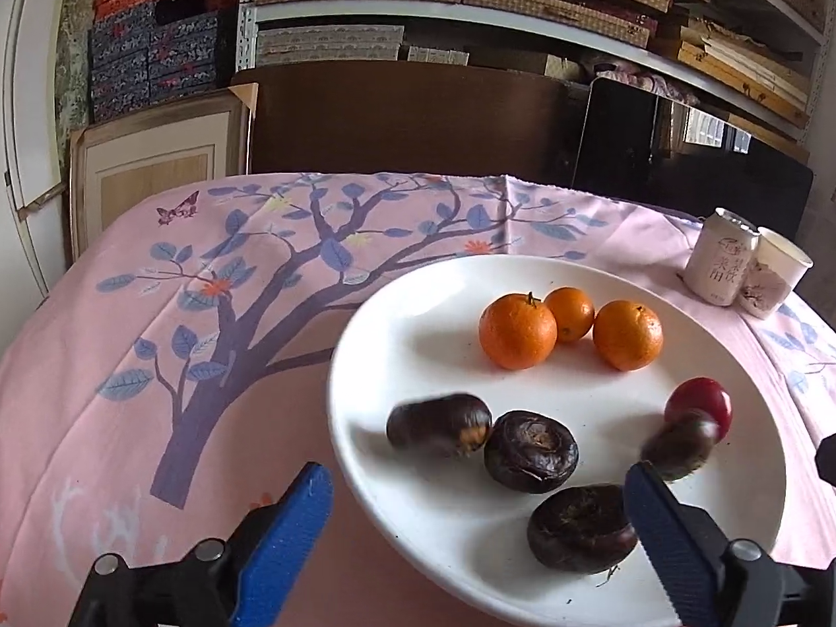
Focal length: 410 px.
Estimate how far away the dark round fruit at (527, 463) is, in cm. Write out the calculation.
True size ≈ 3.6 cm
Opposite edges: (518, 491), (545, 416)
Apparent size = √((545 − 518)² + (491 − 416)²) = 80 px
Distance from the camera = focal length × true size / apparent size = 410 × 3.6 / 80 = 18.4 cm
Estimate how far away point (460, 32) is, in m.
0.89
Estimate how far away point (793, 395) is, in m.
0.28
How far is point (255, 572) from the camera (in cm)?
6.2
